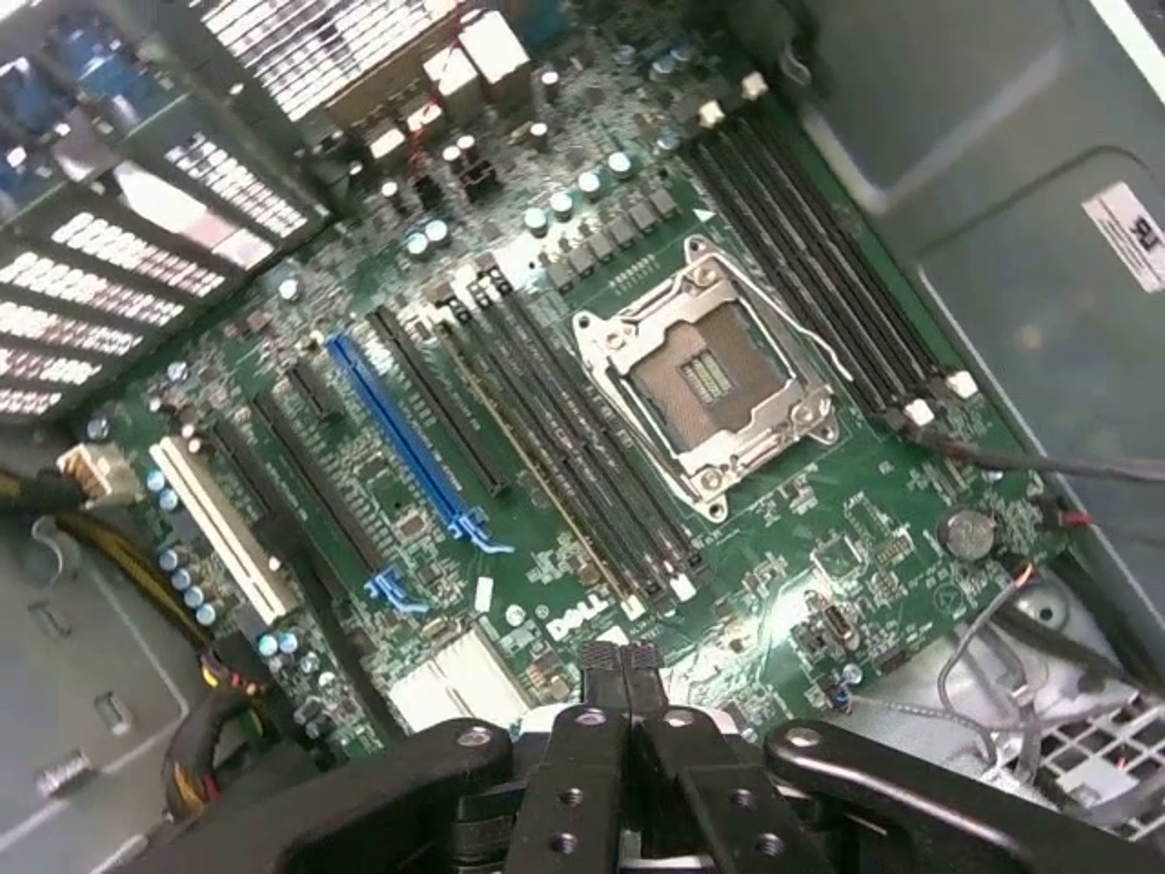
**The motherboard width (inches)?**
12.2

